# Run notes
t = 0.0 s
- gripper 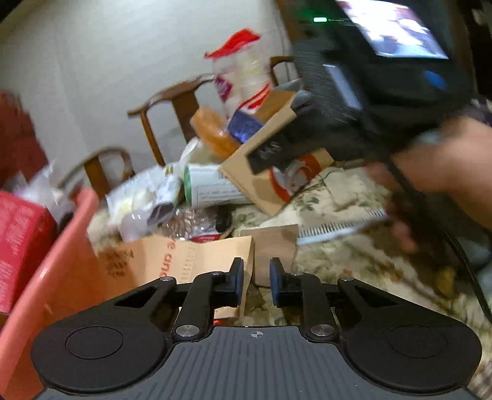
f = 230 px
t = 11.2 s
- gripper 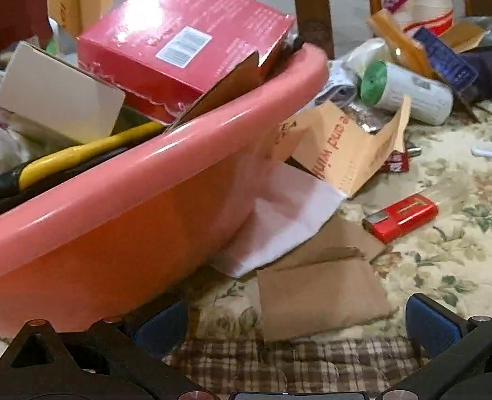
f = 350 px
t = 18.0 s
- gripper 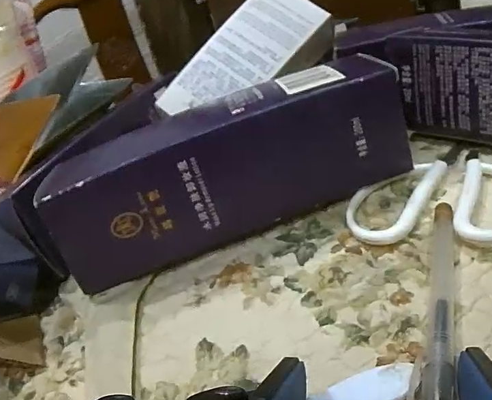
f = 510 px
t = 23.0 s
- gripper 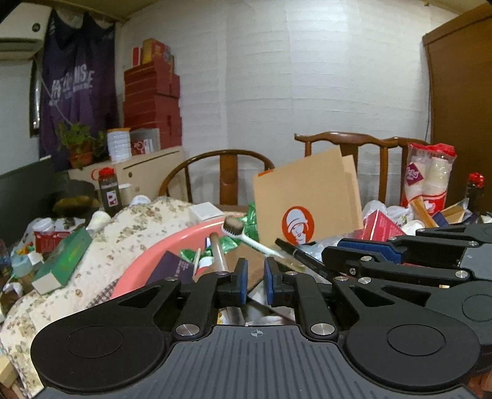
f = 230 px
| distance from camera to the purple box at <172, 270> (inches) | 7.6 |
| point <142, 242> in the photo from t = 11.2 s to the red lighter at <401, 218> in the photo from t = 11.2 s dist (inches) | 5.8 |
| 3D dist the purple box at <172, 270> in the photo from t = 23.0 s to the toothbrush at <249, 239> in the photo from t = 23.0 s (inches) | 3.1 |
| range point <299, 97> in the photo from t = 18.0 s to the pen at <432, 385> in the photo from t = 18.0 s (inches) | 5.6 |
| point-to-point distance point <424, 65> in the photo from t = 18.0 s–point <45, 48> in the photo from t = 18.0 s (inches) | 45.8 |
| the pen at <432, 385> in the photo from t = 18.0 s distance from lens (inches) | 5.5 |
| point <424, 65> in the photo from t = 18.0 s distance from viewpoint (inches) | 10.3 |
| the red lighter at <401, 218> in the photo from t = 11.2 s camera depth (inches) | 7.5 |
